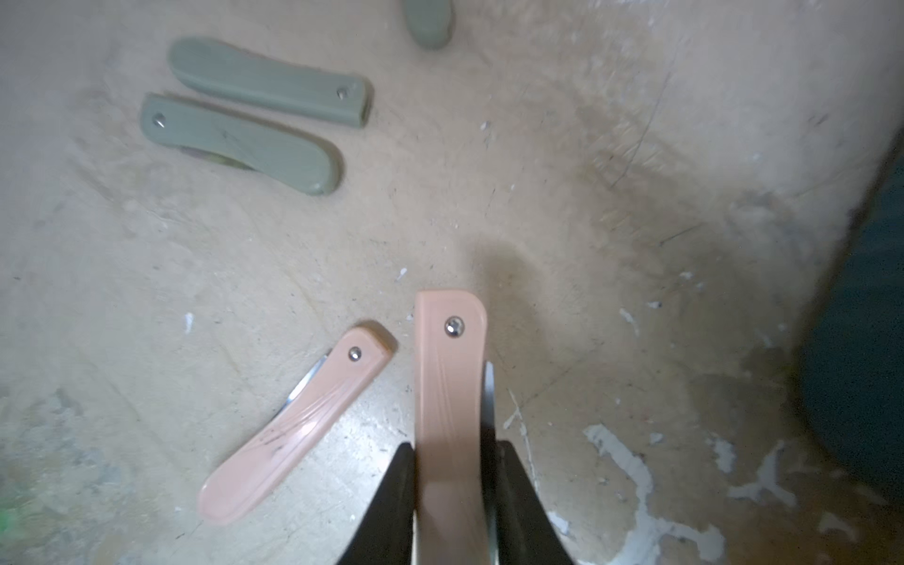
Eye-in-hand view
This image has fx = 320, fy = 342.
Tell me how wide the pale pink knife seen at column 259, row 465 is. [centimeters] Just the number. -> 2.0
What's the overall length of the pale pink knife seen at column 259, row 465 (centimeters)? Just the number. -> 10.0
